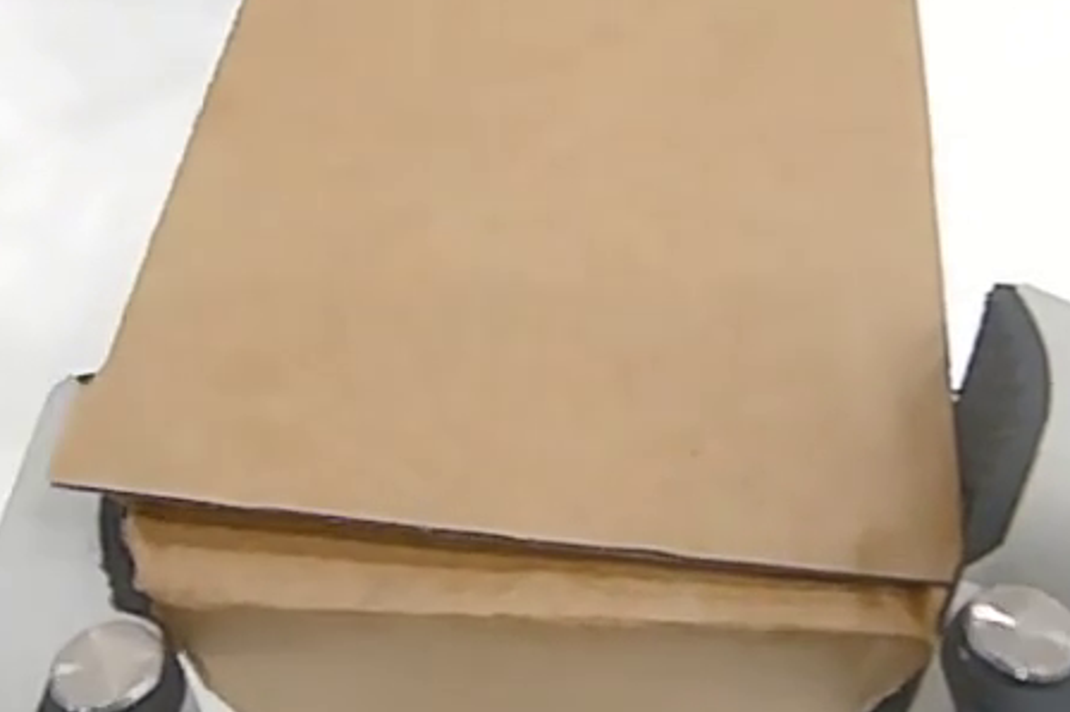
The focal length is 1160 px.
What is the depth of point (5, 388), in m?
0.262
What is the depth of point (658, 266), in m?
0.106
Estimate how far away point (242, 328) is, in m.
0.104
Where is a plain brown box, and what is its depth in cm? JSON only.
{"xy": [512, 414], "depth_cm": 9.8}
